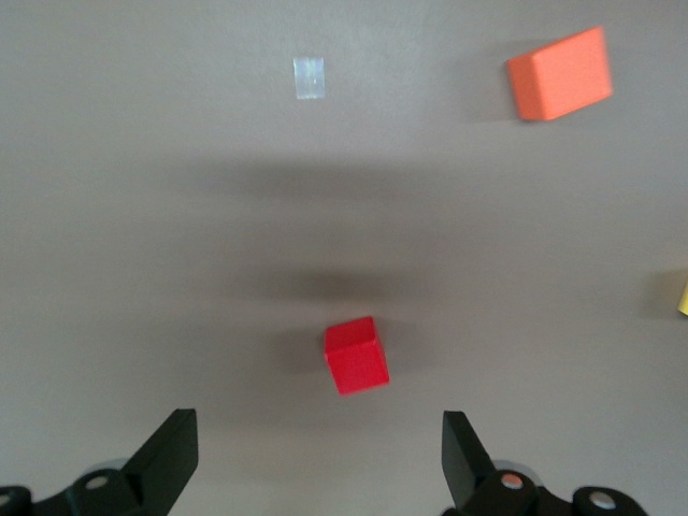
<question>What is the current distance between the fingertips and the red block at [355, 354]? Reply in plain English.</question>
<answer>Around 213 mm, I'd say.</answer>
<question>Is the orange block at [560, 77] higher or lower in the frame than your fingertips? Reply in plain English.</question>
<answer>The orange block at [560, 77] is higher in the frame.</answer>
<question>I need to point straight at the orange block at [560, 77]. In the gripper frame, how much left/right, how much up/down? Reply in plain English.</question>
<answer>Go 164 mm to the right and 183 mm up.</answer>
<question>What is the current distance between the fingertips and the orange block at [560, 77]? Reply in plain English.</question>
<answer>Around 288 mm, I'd say.</answer>
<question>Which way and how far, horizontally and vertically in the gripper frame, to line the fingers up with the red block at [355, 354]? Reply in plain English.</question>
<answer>To line the gripper up with the red block at [355, 354] in its own frame, it should move 17 mm to the right and 38 mm down.</answer>
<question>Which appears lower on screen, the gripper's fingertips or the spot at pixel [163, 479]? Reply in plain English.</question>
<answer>In the shot, the spot at pixel [163, 479] appears lower than the gripper's fingertips.</answer>
